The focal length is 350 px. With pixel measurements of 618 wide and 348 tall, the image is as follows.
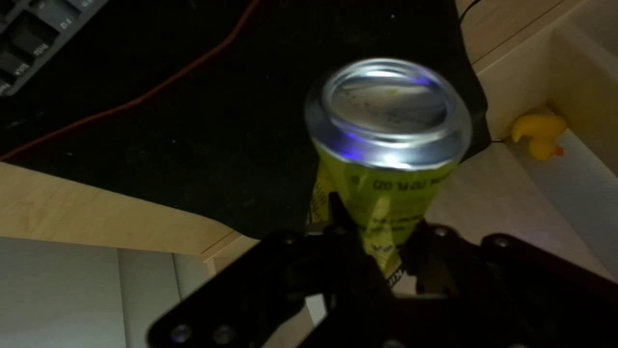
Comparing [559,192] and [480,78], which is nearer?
[480,78]

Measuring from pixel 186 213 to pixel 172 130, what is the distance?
16.5 centimetres

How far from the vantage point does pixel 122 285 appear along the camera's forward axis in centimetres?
83.9

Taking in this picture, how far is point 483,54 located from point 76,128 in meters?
0.457

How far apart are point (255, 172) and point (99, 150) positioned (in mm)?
187

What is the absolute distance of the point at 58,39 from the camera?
8.64 inches

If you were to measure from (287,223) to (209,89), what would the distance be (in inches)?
13.66

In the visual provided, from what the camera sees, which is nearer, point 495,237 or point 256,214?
point 495,237

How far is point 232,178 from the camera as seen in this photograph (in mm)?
463

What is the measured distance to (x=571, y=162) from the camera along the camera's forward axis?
0.570 m

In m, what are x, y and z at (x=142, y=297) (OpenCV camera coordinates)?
(-0.402, 0.294, 0.856)

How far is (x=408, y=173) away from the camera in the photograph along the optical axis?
0.377 feet

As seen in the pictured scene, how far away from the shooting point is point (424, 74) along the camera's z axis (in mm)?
137

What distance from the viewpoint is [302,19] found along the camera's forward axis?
1.017 feet

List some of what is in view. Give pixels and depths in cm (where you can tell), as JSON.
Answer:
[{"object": "yellow duck", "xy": [540, 134]}, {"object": "can", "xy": [391, 179], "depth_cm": 11.7}]

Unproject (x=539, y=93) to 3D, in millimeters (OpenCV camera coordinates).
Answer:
(362, -129, 556)

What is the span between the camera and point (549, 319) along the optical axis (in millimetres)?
106

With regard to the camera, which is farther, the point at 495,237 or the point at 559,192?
the point at 559,192
